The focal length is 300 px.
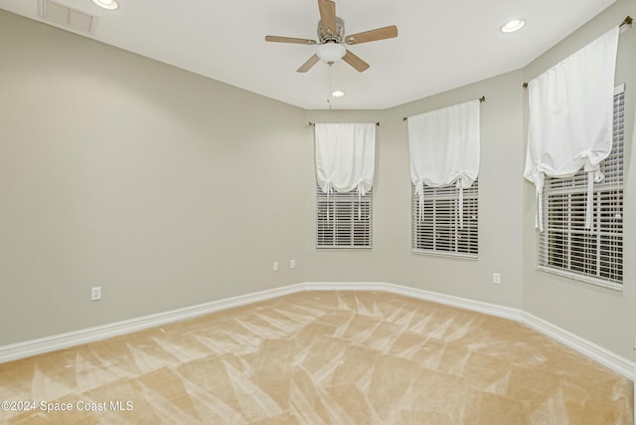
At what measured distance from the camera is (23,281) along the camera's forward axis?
255 centimetres

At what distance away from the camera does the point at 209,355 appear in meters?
2.55

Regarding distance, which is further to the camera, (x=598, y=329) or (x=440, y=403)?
(x=598, y=329)

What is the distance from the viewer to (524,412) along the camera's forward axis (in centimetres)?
185

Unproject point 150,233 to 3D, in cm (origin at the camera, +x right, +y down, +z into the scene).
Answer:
(-183, 23, 325)

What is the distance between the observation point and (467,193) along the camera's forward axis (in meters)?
3.88

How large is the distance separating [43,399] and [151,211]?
5.88ft

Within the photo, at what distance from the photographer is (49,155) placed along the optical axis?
2.66 m

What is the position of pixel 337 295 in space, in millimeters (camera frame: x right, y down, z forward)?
(287, 1224, 4398)

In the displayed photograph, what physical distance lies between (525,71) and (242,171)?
3.59 m

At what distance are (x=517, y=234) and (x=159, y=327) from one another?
4157 millimetres

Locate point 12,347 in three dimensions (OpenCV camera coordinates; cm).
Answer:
(-256, 113, 248)

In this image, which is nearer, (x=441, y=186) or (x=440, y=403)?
(x=440, y=403)

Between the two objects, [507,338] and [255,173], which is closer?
[507,338]

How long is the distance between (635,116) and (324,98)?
3.18 meters

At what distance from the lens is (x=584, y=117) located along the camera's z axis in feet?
8.54

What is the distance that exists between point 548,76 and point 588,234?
5.26 feet

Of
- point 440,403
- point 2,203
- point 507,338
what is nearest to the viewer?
point 440,403

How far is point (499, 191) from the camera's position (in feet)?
11.8

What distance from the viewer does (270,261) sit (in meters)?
4.32

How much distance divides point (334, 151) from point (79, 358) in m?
3.82

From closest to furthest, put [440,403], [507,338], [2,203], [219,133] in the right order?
[440,403] → [2,203] → [507,338] → [219,133]

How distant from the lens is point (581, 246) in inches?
108
